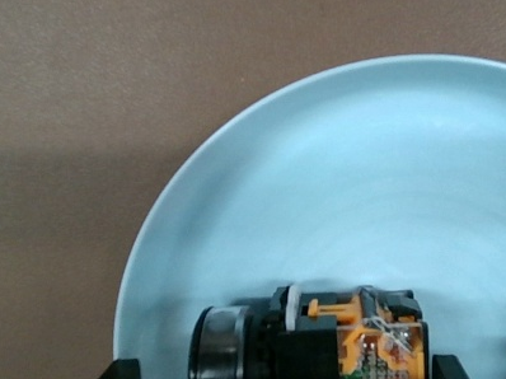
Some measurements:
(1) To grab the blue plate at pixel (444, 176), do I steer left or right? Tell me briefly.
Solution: Right, I think.
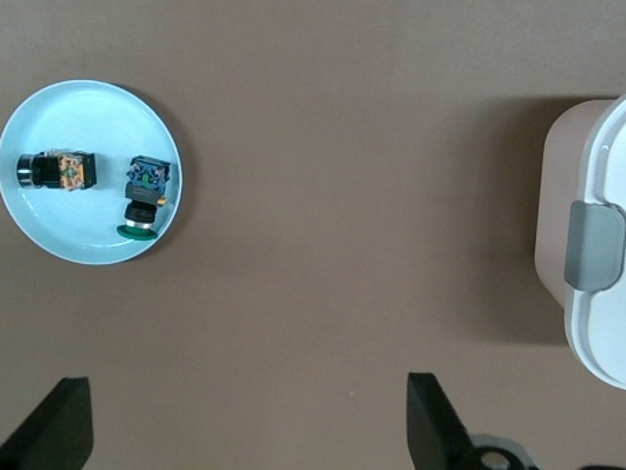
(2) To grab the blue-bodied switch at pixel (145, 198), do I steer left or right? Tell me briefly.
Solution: Left, I think.
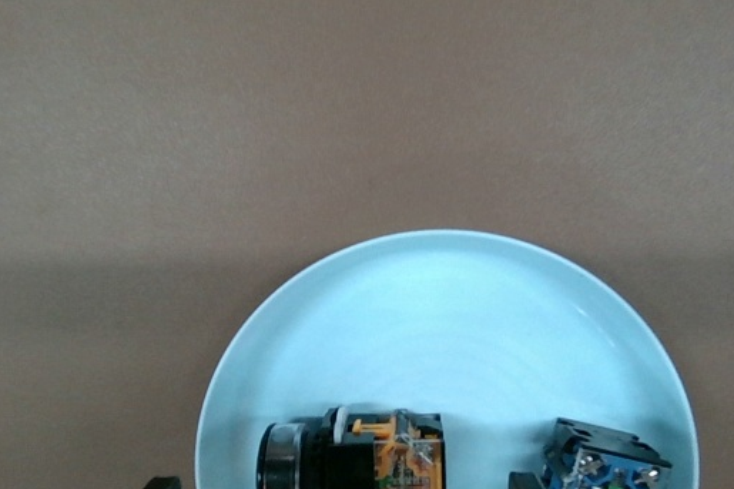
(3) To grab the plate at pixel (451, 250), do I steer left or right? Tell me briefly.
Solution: Right, I think.
